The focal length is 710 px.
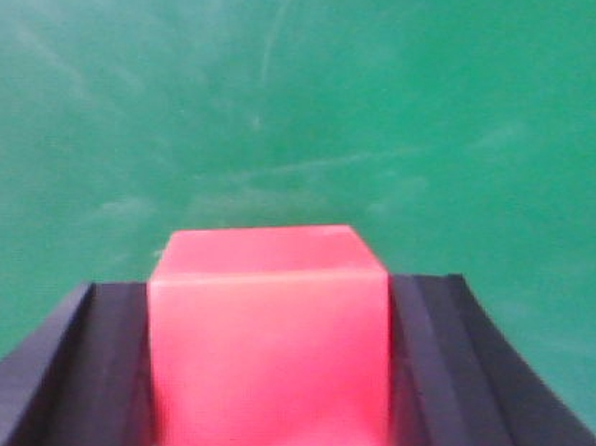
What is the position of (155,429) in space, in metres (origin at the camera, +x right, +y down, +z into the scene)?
(-0.021, 0.031, 0.110)

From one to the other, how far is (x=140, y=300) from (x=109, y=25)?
71 mm

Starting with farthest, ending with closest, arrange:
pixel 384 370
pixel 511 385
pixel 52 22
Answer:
pixel 52 22
pixel 384 370
pixel 511 385

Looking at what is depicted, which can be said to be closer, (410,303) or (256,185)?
(410,303)

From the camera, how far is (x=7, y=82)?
151 millimetres

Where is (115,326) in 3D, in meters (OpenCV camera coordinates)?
(-0.026, 0.015, 0.103)

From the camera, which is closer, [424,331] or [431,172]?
[424,331]

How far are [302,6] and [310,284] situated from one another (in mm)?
71

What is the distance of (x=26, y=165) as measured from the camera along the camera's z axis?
0.15 meters

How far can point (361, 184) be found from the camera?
160mm

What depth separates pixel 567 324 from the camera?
16.8cm

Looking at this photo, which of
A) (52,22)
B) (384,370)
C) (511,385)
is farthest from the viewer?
(52,22)

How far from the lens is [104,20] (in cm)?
15.1

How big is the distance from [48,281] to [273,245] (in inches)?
2.24

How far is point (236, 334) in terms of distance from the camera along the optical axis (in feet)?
0.36

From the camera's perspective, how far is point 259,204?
0.523 feet

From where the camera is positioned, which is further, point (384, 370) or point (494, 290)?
point (494, 290)

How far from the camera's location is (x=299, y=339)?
0.363ft

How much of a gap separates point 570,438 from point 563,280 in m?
0.09

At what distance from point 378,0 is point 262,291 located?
0.08m

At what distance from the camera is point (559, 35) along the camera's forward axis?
15.8 centimetres

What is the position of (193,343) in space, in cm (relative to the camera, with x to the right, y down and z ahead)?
(-1.6, 1.8, 11.0)

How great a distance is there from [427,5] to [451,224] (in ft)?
0.16
